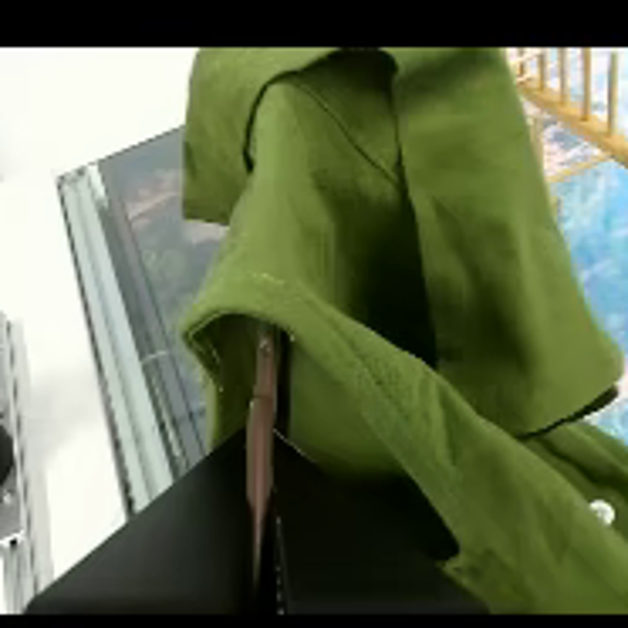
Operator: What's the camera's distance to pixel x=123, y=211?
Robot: Approximately 977mm.
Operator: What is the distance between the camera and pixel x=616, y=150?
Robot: Roughly 808mm.
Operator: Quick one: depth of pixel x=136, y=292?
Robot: 835mm from the camera.
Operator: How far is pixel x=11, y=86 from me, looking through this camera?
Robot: Somewhere near 1084mm.
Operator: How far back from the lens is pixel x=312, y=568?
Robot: Around 99mm.
